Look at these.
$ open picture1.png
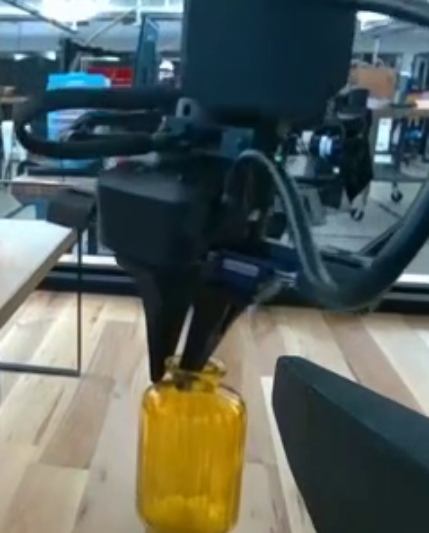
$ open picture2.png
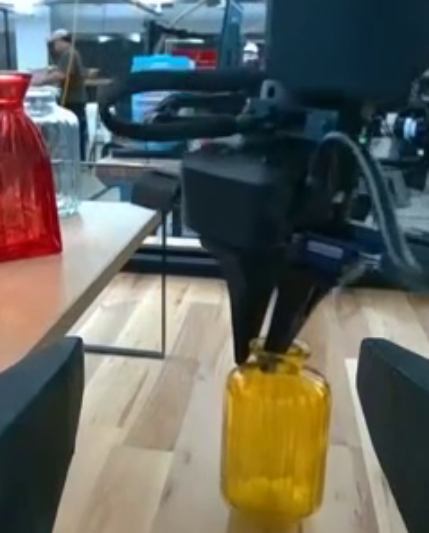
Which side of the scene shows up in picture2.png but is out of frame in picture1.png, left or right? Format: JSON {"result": "left"}
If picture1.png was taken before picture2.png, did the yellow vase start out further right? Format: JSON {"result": "no"}
